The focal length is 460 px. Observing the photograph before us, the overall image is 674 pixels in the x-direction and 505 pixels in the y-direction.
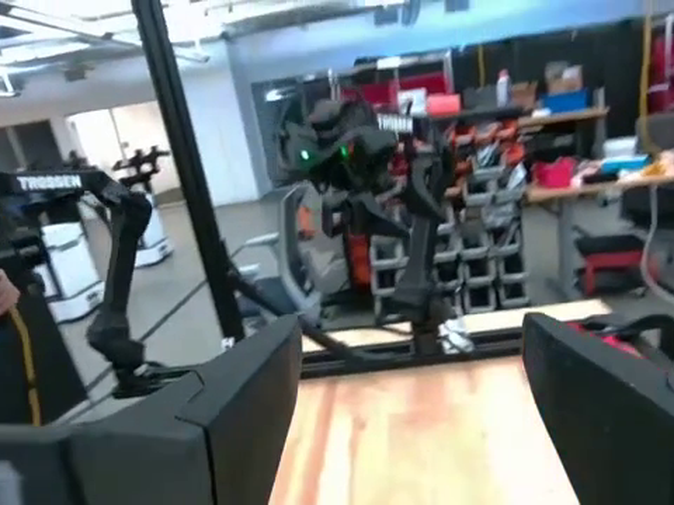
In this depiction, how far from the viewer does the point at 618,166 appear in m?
2.266

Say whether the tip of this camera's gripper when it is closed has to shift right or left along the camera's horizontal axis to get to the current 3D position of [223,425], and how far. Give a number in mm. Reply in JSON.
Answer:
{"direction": "left", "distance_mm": 33}

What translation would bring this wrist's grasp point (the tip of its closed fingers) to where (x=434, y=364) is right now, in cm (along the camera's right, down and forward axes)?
(16.7, 19.0, 73.4)

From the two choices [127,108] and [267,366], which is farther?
[127,108]

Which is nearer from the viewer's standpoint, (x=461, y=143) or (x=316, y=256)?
(x=461, y=143)

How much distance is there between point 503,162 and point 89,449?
238.0cm

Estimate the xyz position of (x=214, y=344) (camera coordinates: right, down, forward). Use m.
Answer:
(-0.792, 0.598, 3.010)

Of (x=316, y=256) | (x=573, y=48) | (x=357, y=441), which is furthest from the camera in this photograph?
(x=573, y=48)

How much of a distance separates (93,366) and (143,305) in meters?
0.954

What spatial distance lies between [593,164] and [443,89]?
7.132 feet

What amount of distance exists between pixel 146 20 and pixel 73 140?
5.006m

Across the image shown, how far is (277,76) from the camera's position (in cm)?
528.2

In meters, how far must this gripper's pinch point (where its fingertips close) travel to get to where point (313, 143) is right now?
0.512

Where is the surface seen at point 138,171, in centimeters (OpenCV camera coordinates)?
(-201.6, -82.5, 476.6)

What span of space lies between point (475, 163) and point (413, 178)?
69.54 inches

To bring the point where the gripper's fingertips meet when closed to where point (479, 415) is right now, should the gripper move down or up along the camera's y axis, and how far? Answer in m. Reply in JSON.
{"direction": "down", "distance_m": 0.234}

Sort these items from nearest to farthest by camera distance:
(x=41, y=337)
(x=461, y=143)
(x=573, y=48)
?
(x=461, y=143), (x=41, y=337), (x=573, y=48)

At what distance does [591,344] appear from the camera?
82 millimetres

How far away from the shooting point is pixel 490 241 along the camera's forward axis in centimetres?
235.4

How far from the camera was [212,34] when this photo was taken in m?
5.215

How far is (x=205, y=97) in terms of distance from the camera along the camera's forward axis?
210.12 inches

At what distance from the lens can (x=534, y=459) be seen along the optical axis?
1.917 feet

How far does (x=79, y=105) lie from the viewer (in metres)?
4.986

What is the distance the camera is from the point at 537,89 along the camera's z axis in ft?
13.618

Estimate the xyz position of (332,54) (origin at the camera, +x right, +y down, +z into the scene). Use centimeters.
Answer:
(-4.4, -224.0, 513.3)

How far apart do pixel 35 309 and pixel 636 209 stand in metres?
3.430

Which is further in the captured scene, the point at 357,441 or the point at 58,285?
the point at 58,285
